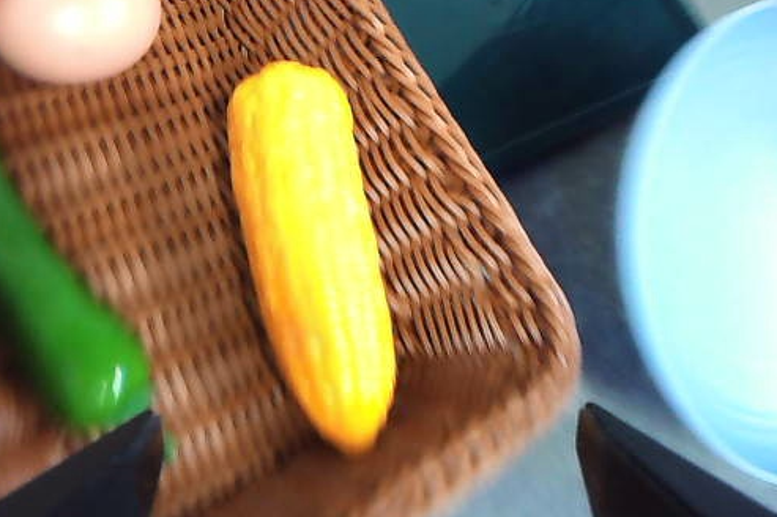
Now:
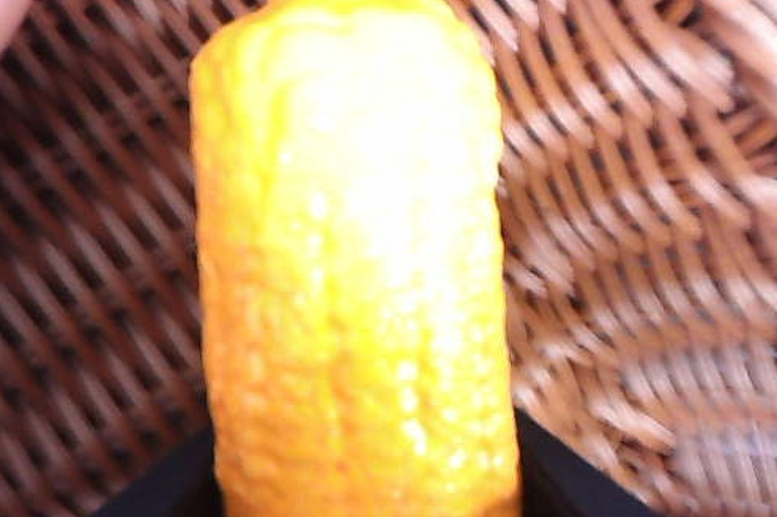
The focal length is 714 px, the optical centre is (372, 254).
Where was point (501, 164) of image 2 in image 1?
[359, 160]
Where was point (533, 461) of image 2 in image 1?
on the gripper
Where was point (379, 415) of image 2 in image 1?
[301, 169]
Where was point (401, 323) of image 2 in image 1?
[310, 141]
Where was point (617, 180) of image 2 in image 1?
[406, 158]
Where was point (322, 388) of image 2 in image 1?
[281, 159]
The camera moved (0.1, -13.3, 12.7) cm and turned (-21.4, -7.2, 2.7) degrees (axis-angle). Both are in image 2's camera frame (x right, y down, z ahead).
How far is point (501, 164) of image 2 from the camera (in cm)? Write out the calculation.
Match in image 1: (359, 160)
Lens distortion: small
Without the rotation = (359, 160) rotated by (21.4, 7.2, -2.7) degrees = (442, -143)
Disparity in y = -143 - 164 = -307 px
Pixels from centre = -143 - 254 = -397 px
Depth = (focal length · move down - pixels from centre · move ahead) / disparity = (714 · (-13.3) - (-397) · 12.7) / (-307) = (-9496.2 - (-5041.9)) / (-307) = -4454.3 / (-307) = 14.5 cm
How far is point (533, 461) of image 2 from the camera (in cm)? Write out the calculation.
Match in image 1: it moves with the camera, so can't triangulate
Estimated depth ≈ 10.0 cm
